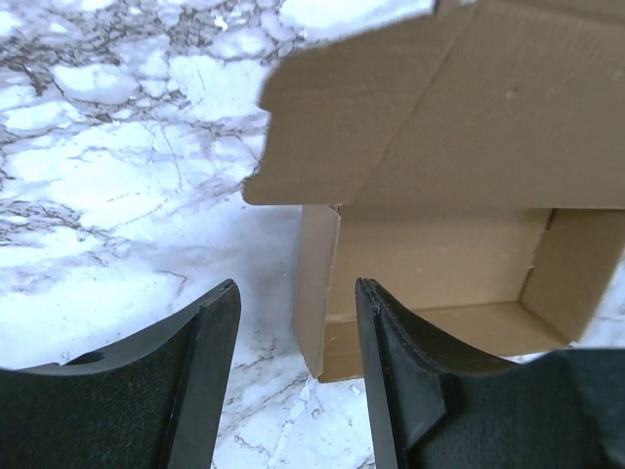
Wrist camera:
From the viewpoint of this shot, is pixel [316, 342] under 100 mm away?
no
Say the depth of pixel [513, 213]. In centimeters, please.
25.4 cm
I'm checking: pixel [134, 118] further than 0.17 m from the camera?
yes
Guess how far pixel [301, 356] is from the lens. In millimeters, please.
238 mm
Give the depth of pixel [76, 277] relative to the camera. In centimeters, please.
19.6 cm
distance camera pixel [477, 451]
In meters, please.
0.049 m
